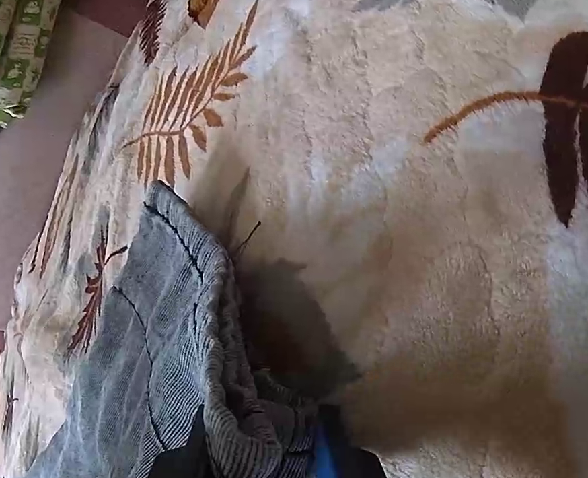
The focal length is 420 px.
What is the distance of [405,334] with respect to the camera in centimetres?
10.8

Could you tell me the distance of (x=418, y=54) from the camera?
0.445ft

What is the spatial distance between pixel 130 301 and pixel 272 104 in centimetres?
12.4

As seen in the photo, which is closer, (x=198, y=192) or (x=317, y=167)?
(x=317, y=167)

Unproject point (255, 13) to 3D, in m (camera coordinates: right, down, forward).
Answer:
(-0.022, -0.155, 0.252)

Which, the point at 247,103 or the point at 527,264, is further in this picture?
the point at 247,103

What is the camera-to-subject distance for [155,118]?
0.319m

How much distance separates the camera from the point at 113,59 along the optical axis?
1.866 feet

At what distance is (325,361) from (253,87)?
0.157 metres

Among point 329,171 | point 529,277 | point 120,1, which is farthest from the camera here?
point 120,1

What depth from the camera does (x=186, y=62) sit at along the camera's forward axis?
0.305 metres

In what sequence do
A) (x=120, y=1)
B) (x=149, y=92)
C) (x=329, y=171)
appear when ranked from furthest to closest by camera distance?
(x=120, y=1), (x=149, y=92), (x=329, y=171)

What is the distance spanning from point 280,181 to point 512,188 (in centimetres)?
9.4

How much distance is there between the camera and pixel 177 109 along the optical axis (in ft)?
0.943

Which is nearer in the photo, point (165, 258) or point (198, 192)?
point (165, 258)

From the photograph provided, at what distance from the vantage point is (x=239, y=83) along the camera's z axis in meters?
0.232

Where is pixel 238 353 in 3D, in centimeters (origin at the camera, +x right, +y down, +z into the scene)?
(-1.7, 3.6, 12.6)

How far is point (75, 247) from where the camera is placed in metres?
0.363

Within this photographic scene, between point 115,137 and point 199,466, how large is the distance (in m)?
0.353

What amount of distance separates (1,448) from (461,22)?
77.0 cm

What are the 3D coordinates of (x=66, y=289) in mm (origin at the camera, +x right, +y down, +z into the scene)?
(-223, 43, 360)

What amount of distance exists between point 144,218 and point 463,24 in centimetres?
17.8

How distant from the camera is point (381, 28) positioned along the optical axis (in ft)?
0.508
